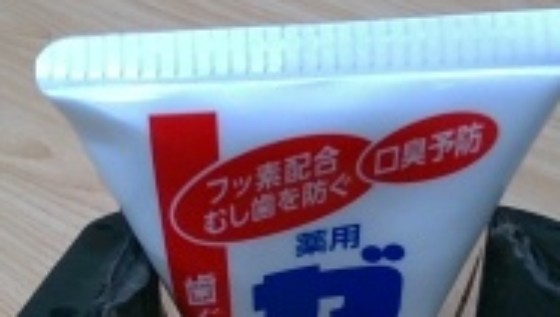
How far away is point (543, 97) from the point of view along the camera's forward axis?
6.8cm

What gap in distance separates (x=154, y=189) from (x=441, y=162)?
0.103 ft

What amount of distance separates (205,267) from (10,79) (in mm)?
280

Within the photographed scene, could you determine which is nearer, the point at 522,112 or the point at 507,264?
the point at 522,112

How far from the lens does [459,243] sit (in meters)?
0.079

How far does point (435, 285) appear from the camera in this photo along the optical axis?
0.274ft

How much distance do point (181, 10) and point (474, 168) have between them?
308mm

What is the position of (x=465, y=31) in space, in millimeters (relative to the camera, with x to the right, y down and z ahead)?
(18, -12, 67)

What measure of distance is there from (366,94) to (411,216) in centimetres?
1.8

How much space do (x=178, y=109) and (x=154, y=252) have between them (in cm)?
2.2

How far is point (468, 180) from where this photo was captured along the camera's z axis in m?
0.073

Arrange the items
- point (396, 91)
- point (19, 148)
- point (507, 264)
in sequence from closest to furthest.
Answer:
point (396, 91) < point (507, 264) < point (19, 148)

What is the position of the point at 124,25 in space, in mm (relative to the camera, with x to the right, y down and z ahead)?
(-82, -70, 353)

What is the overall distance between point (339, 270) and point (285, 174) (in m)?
0.017

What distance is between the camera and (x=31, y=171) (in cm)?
27.8

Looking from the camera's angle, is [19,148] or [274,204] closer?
[274,204]

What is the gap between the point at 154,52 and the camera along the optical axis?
67 millimetres

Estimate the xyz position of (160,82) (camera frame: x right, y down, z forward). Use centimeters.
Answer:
(-1.2, -0.7, 6.5)

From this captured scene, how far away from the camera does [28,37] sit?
0.349 meters

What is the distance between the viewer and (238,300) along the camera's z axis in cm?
8.2

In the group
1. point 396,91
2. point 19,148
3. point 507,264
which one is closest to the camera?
point 396,91

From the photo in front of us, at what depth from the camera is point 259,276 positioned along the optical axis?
0.079 meters
